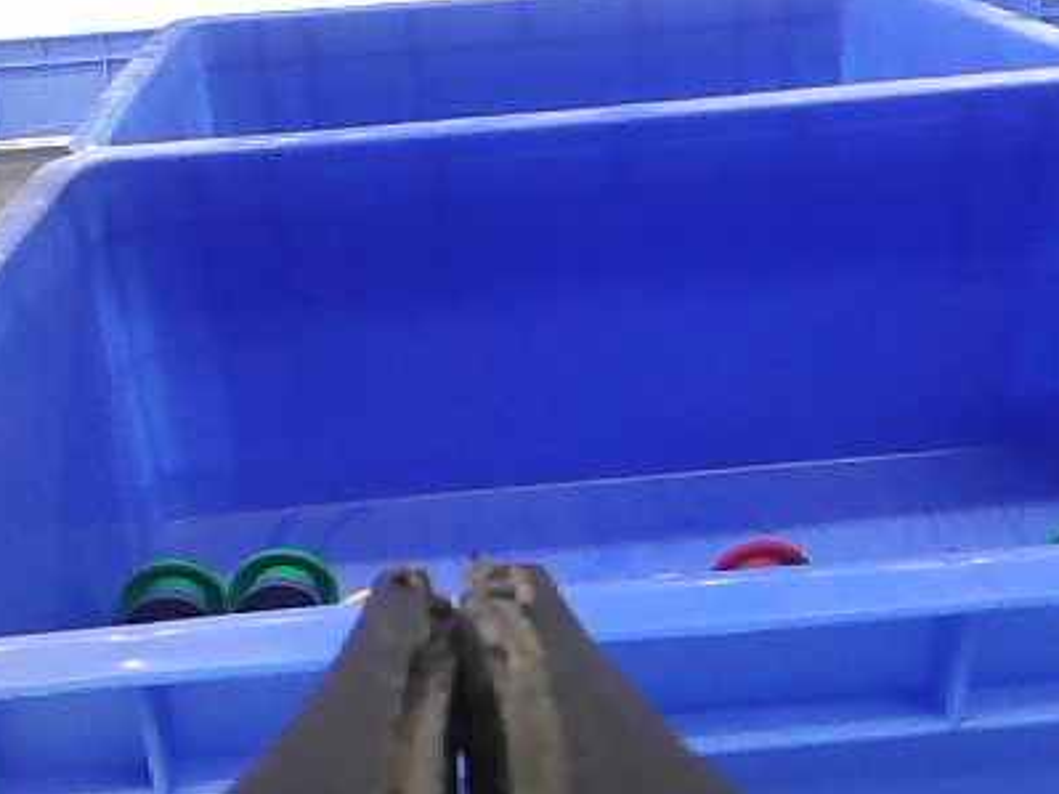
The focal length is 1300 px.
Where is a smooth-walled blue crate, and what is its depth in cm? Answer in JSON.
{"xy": [311, 70], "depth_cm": 77.3}
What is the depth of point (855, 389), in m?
0.543
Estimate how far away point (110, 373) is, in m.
0.488
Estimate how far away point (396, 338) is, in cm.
51.7
